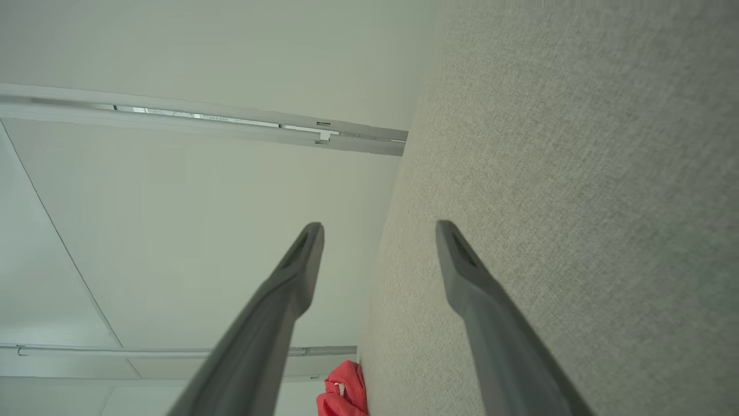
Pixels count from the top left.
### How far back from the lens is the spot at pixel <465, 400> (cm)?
22.1 cm.

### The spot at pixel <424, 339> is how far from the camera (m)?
0.292 m.

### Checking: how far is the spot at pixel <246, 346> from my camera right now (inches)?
2.5 in.

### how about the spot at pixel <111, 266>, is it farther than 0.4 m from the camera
Yep.

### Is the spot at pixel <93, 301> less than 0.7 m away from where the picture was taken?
Nope.

